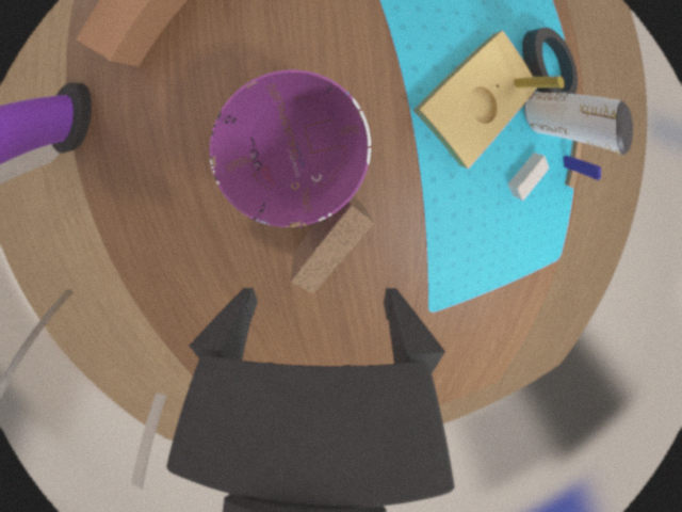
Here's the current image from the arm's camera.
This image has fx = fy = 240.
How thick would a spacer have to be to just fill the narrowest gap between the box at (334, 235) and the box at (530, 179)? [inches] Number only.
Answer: 7
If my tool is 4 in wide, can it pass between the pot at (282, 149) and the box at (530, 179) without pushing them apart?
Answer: Yes.
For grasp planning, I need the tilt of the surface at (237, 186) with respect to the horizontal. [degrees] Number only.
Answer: 85
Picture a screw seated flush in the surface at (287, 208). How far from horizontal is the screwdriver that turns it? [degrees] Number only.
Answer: 8
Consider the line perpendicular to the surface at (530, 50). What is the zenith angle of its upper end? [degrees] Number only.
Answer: 89
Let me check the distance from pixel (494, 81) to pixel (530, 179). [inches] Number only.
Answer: 5
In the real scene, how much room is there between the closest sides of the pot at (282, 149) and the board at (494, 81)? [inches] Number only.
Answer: 3
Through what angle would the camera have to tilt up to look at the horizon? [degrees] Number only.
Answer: 60
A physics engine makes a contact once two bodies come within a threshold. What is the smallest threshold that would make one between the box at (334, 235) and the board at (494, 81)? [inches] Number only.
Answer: 4
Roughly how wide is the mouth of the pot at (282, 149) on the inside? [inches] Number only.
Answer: 4
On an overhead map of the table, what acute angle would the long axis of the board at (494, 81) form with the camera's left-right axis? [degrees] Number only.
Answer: 49
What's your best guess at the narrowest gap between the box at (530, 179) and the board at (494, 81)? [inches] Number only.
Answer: 3
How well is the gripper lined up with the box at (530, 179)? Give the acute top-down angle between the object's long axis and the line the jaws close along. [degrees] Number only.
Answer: 48
